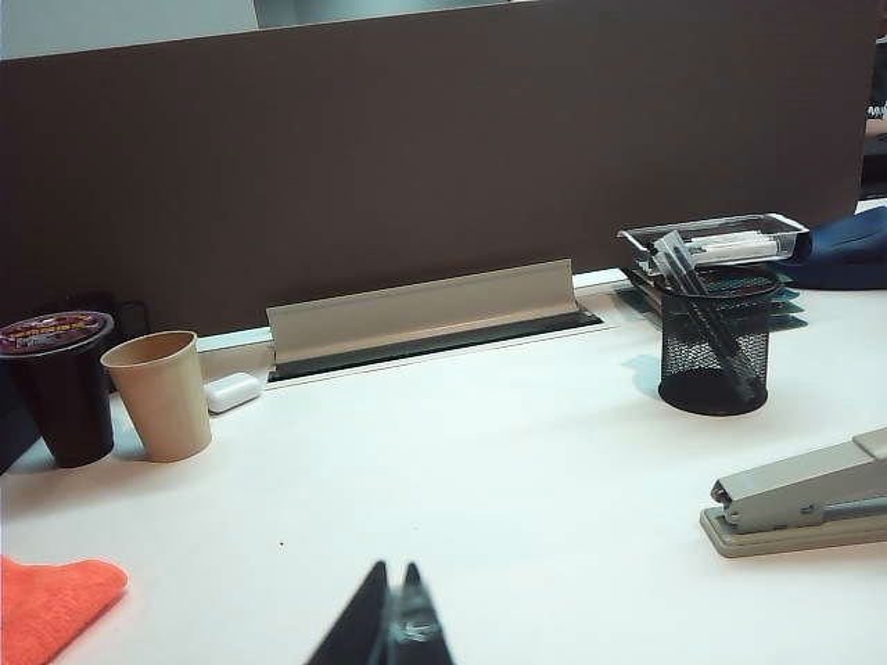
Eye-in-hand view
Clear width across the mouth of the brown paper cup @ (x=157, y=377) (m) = 0.063
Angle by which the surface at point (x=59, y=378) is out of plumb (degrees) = 12
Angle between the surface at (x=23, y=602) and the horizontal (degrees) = 5
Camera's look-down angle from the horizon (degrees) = 20
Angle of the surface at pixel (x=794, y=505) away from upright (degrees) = 3
